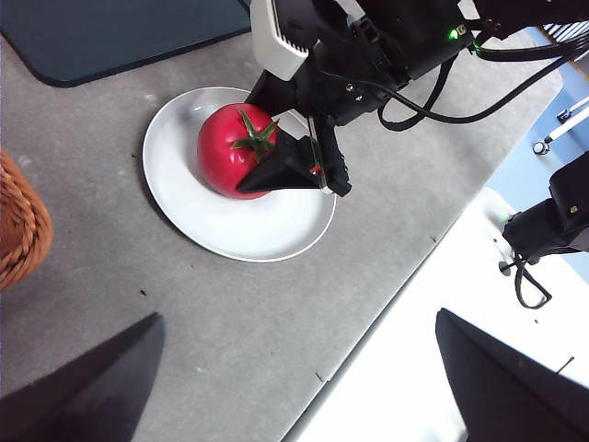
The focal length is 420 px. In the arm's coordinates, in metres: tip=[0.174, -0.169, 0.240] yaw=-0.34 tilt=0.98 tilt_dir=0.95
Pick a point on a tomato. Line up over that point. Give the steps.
Tomato: pixel (235, 152)
Where the gripper would land: (186, 420)
Offset right in the picture ≈ 0.002 m
Offset up in the picture ≈ 0.196 m
Picture right, in the arm's axes = (cos(yaw), sin(yaw)) = (cos(-0.34), sin(-0.34)) = (0.943, -0.333)
Picture up, in the arm's axes = (-sin(yaw), cos(yaw)) = (0.333, 0.943)
Move = offset right * picture right + offset up * picture up = 0.002 * (0.943, -0.333) + 0.196 * (0.333, 0.943) = (0.067, 0.184) m
Goal = tip + move = (0.174, -0.169) + (0.067, 0.184) = (0.241, 0.015) m
Distance to move = sqrt(0.067^2 + 0.184^2) = 0.196 m
Lined up before the move (within 0.02 m)? 0.196 >= 0.02, so no
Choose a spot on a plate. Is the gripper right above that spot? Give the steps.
Plate: pixel (231, 235)
Where the gripper would land: (186, 420)
Offset right in the picture ≈ 0.016 m
Offset up in the picture ≈ 0.149 m
Picture right, in the arm's axes = (cos(yaw), sin(yaw)) = (cos(-0.34), sin(-0.34)) = (0.943, -0.333)
Picture up, in the arm's axes = (-sin(yaw), cos(yaw)) = (0.333, 0.943)
Move = offset right * picture right + offset up * picture up = 0.016 * (0.943, -0.333) + 0.149 * (0.333, 0.943) = (0.065, 0.135) m
Goal = tip + move = (0.174, -0.169) + (0.065, 0.135) = (0.239, -0.034) m
Distance to move = sqrt(0.065^2 + 0.135^2) = 0.150 m
Lined up (within 0.02 m)? 0.150 >= 0.02, so no
